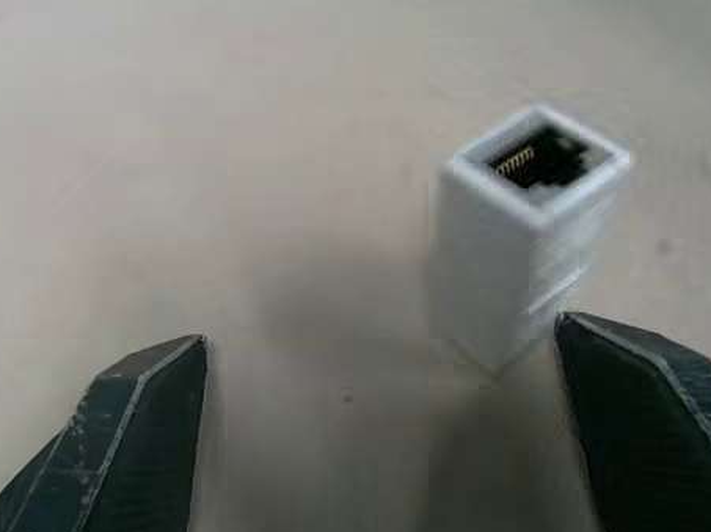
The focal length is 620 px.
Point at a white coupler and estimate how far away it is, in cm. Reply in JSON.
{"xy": [528, 228], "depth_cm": 8.0}
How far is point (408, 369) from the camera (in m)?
0.10
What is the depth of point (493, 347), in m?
0.10
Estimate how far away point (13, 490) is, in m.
0.06
